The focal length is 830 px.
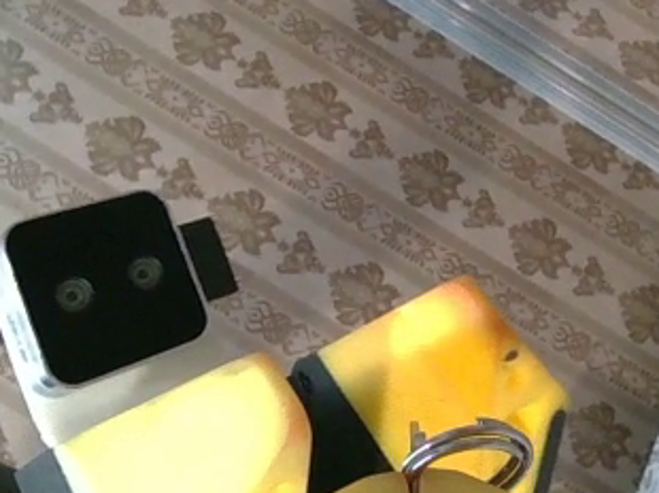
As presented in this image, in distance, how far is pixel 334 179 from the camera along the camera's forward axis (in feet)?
2.734

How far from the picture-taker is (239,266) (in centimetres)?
79.5

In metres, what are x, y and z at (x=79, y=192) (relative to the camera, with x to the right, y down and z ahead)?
(-0.229, -0.051, 0.788)

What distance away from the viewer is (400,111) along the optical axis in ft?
2.833

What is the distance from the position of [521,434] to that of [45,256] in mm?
119

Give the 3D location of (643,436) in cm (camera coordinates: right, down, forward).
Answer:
(31.5, 19.1, 81.6)

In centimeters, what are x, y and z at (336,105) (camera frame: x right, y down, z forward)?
(0.9, -14.6, 85.4)

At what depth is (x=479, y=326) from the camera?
151mm

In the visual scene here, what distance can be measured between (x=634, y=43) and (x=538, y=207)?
7.64 inches

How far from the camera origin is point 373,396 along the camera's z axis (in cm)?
17.6

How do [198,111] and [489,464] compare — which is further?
[198,111]

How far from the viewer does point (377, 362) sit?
174 mm

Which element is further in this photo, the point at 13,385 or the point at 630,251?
the point at 630,251

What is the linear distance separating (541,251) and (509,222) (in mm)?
45

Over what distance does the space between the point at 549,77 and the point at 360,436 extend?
0.774 meters

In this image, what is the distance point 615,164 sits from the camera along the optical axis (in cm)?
89.1

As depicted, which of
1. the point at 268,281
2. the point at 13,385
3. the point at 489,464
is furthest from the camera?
the point at 268,281

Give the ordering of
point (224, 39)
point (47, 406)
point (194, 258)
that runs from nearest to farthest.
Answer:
1. point (47, 406)
2. point (194, 258)
3. point (224, 39)

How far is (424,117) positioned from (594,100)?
7.56 inches

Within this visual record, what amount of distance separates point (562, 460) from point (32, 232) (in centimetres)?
70.0

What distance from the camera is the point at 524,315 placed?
2.721ft

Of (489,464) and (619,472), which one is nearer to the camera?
(489,464)

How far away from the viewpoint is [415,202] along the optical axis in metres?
0.841
